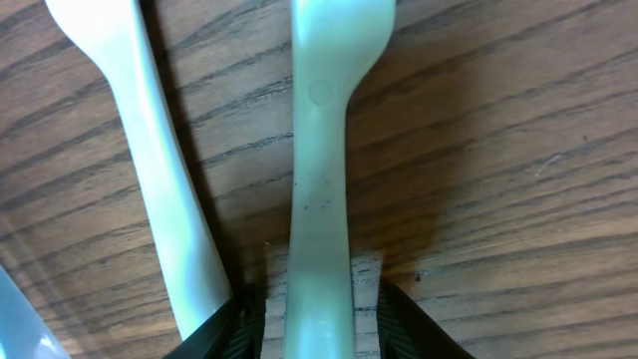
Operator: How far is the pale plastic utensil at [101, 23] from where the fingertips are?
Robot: 8.9 centimetres
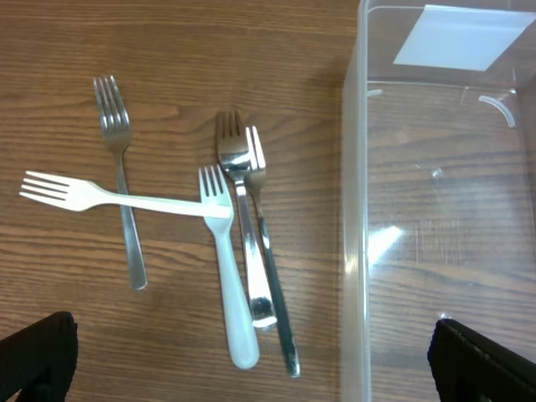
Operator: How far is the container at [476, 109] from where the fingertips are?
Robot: 33.1 centimetres
